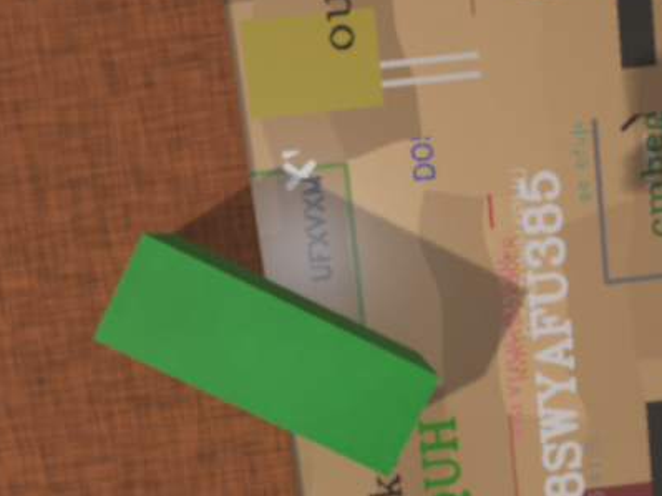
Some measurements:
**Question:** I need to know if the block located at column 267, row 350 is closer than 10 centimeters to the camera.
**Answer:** No

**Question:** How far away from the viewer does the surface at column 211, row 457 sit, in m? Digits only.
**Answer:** 0.233

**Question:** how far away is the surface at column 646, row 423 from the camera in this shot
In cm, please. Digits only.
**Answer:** 24.1

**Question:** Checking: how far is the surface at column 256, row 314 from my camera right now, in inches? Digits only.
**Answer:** 7.6

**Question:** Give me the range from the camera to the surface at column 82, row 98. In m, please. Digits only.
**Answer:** 0.227

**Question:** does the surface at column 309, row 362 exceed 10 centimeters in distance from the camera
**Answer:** Yes

